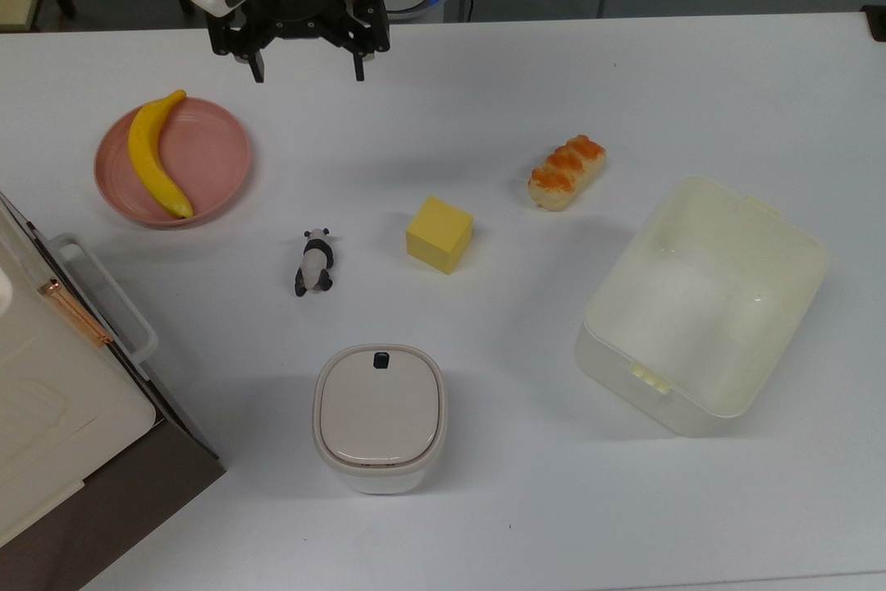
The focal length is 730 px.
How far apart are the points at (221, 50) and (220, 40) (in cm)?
1.2
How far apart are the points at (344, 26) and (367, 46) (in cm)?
2.7
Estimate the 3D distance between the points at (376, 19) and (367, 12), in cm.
1.2
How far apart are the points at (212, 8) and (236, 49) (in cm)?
15.8
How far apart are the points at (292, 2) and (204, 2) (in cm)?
8.3
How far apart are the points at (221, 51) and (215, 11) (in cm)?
14.7
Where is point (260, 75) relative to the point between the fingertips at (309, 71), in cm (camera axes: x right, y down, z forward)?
-4.2, 0.8, -1.5
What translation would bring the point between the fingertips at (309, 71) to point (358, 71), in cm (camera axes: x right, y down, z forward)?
4.7, 0.5, -1.5
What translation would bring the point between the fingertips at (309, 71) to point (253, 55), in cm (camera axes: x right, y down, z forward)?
-4.3, -0.3, -3.9
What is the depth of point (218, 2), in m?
0.49
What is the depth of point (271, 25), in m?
0.60
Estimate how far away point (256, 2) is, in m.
0.55
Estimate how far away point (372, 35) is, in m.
0.62
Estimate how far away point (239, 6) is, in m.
0.59
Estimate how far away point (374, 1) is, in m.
0.59
